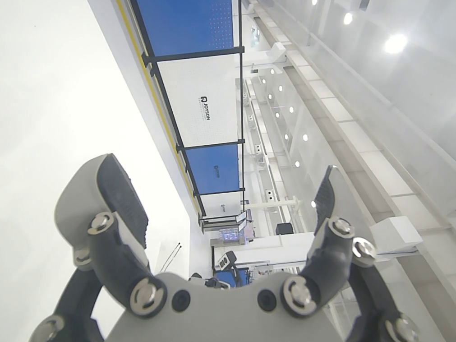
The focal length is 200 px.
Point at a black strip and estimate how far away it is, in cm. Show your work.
Position in the image: (234, 50)
Edges: (148, 60), (244, 49)
Span in the image = √((244 - 148)² + (60 - 49)²) = 97 px
Physical span ≈ 105.4 cm
Distance from the camera = focal length × physical span / span in the image = 200 × 105.4 / 97 = 217.3 cm
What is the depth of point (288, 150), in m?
6.83
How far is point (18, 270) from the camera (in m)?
0.19
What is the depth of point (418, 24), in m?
3.40
